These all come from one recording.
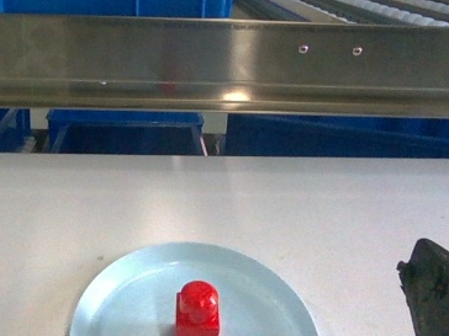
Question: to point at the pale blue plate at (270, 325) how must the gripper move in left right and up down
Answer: Roughly 7.9 centimetres to the right and 25.0 centimetres down.

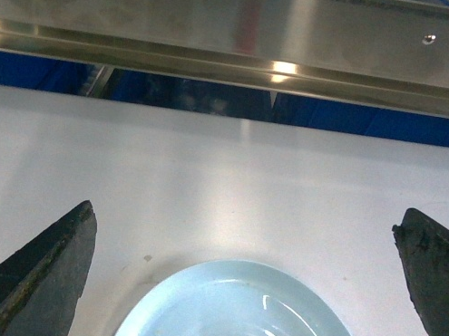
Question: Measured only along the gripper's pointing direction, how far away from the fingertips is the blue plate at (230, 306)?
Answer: 9.5 centimetres more.

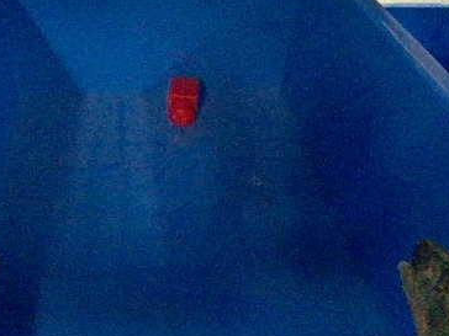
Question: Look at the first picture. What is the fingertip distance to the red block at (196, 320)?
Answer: Around 26.6 centimetres to the red block at (196, 320).

